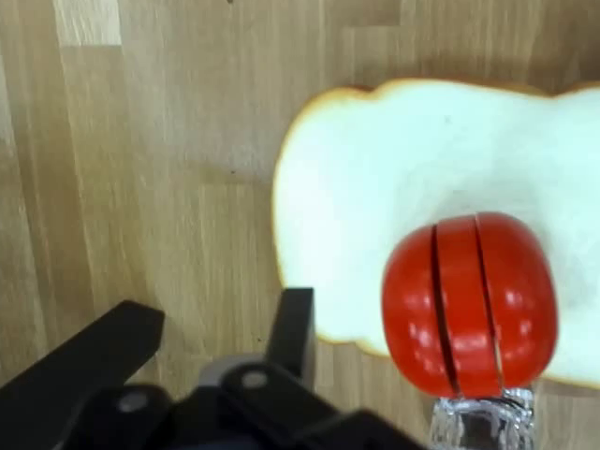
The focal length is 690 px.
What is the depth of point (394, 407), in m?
0.28
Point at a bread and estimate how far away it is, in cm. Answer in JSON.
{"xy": [421, 151], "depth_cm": 22.3}
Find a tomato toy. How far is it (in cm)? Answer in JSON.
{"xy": [467, 280], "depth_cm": 17.6}
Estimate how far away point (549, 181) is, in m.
0.22
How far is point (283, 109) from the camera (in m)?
0.25
